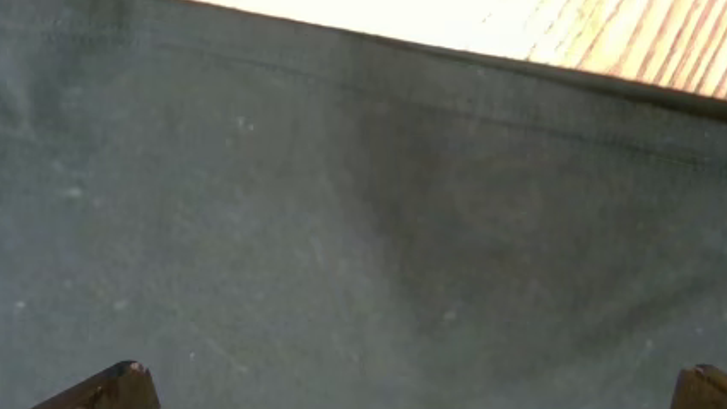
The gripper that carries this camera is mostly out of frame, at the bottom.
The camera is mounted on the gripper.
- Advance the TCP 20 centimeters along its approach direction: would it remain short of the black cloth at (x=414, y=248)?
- nope
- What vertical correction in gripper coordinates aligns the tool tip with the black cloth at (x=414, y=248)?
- 3.4 centimeters down
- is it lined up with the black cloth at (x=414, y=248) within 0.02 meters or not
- nope
